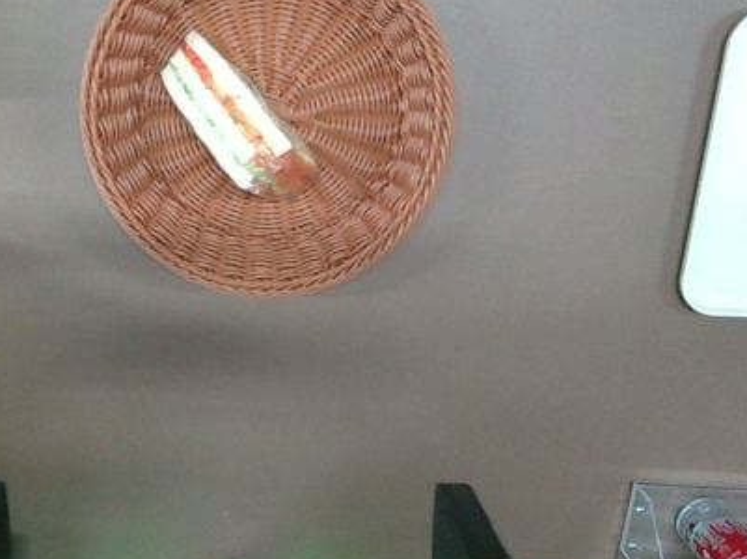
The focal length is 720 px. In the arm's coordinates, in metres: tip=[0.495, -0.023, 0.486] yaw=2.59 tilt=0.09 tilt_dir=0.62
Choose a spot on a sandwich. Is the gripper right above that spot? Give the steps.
Sandwich: at (235, 120)
Spot straight below the gripper: (282, 187)
Offset right in the image ≈ -0.030 m
Offset up in the image ≈ 0.064 m
Image right, in the arm's axes = (cos(yaw), sin(yaw)) = (cos(2.59), sin(2.59)) = (-0.852, 0.524)
Image up, in the arm's axes = (-sin(yaw), cos(yaw)) = (-0.524, -0.852)
Move = offset right × image right + offset up × image up = -0.030 × (-0.852, 0.524) + 0.064 × (-0.524, -0.852) = (-0.008, -0.070) m
New position = tip + move = (0.495, -0.023) + (-0.008, -0.070) = (0.487, -0.093) m
Length of the move = √((-0.008)² + (-0.070)²) = 0.070 m
Lined up (within 0.02 m)? 0.070 ≥ 0.02, so no
